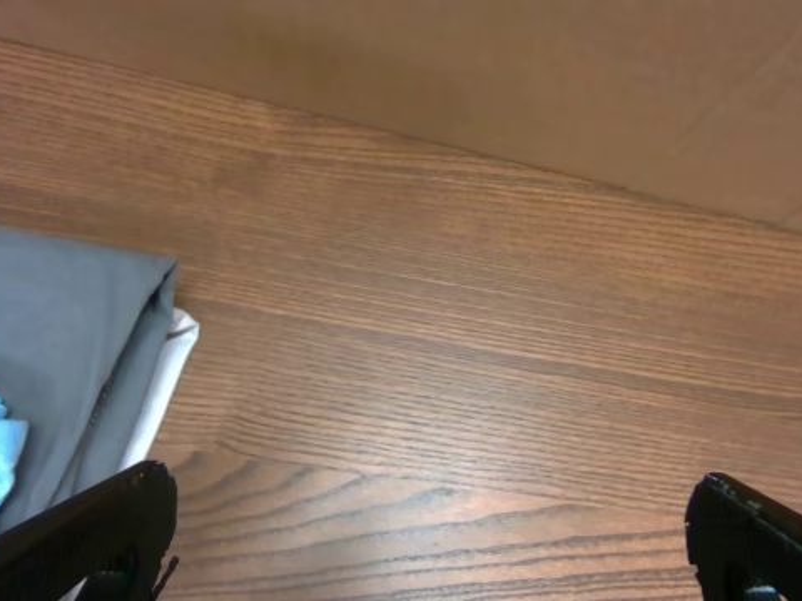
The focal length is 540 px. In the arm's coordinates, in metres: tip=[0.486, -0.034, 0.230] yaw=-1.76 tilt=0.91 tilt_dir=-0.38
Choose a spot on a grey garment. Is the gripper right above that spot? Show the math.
Grey garment: at (69, 301)
Spot straight below the gripper: (333, 533)
Gap right in the image ≈ -0.134 m
Gap up in the image ≈ 0.092 m
Image right, in the arm's axes = (cos(yaw), sin(yaw)) = (cos(-1.76), sin(-1.76)) = (-0.188, -0.982)
Image up, in the arm's axes = (-sin(yaw), cos(yaw)) = (0.982, -0.188)
Move = gap right × image right + gap up × image up = -0.134 × (-0.188, -0.982) + 0.092 × (0.982, -0.188) = (0.116, 0.114) m
Target = tip + move = (0.486, -0.034) + (0.116, 0.114) = (0.602, 0.080) m
Length of the move = √(0.116² + 0.114²) = 0.163 m
Lined up (within 0.02 m)? 0.163 ≥ 0.02, so no
